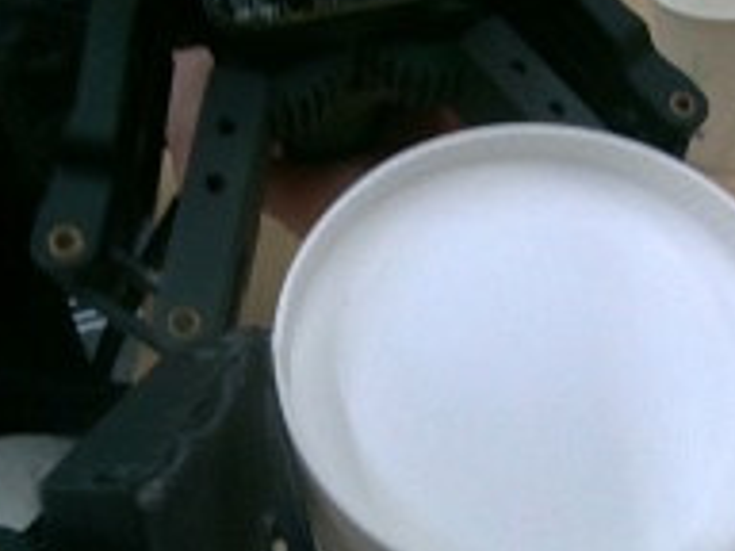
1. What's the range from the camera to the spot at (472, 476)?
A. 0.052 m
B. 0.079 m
B
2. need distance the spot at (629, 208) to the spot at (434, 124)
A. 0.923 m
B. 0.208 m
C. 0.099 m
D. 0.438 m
C
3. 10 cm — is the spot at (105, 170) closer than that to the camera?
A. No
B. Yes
A
